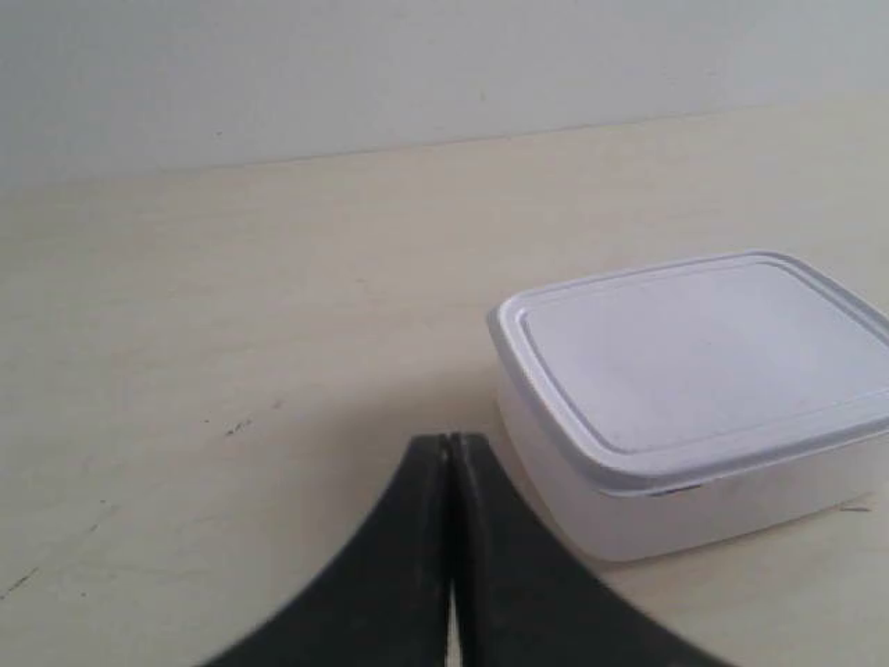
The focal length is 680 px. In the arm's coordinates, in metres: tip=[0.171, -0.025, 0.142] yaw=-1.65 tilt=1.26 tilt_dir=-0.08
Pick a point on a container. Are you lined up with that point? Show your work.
Container: at (695, 391)
Where the gripper would land, going straight down: below the image
Error right in the image ≈ 0.109 m
Error up in the image ≈ 0.139 m
Image right, in the arm's axes = (cos(yaw), sin(yaw)) = (cos(-1.65), sin(-1.65)) = (-0.079, -0.997)
Image up, in the arm's axes = (-sin(yaw), cos(yaw)) = (0.997, -0.079)
Move = error right × image right + error up × image up = 0.109 × (-0.079, -0.997) + 0.139 × (0.997, -0.079) = (0.130, -0.120) m
Goal = tip + move = (0.171, -0.025) + (0.130, -0.120) = (0.301, -0.145) m
Length of the move = √(0.130² + (-0.120)²) = 0.177 m
Lined up (within 0.02 m)? 0.177 ≥ 0.02, so no
